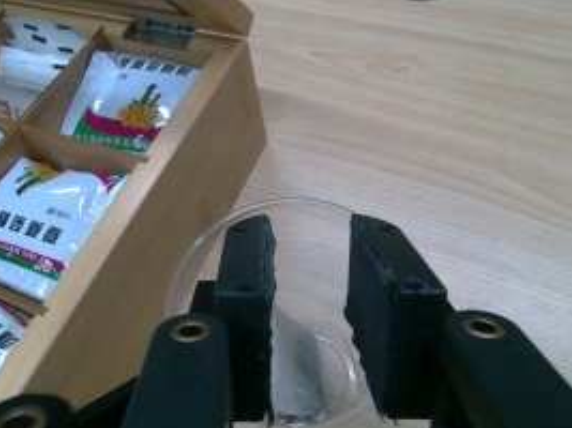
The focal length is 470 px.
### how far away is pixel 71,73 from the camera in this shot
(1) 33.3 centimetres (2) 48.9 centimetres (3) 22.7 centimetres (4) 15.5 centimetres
(3)

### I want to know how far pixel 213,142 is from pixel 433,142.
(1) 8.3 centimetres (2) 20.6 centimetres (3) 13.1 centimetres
(3)

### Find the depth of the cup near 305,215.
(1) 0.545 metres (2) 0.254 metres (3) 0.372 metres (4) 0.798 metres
(2)

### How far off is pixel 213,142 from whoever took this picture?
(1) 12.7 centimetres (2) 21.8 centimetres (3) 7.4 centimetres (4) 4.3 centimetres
(2)

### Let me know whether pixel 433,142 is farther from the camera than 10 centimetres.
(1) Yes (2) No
(1)

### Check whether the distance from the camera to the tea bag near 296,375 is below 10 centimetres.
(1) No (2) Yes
(1)

